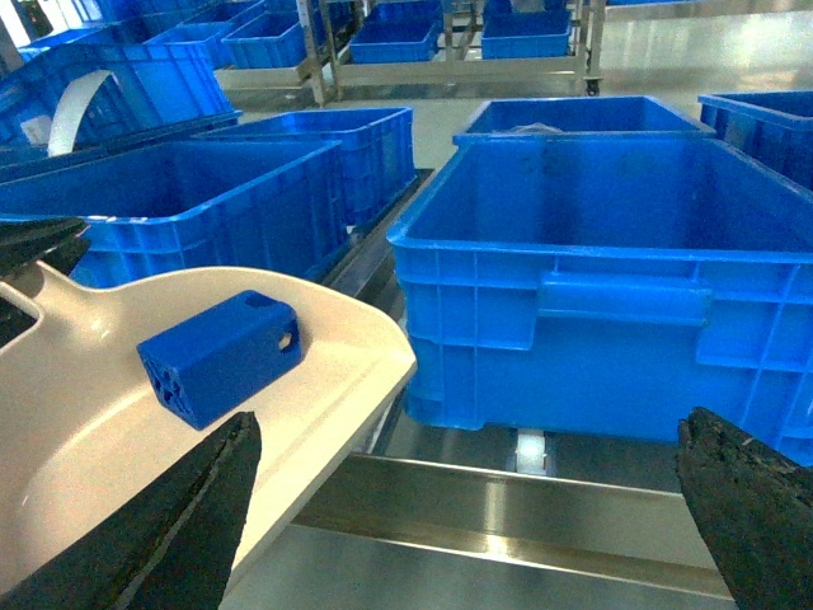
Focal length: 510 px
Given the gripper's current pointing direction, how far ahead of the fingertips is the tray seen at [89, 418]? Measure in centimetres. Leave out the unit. 14.4
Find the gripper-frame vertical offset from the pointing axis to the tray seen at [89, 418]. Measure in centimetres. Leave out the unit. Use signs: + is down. 12.9
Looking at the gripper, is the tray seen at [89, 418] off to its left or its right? left
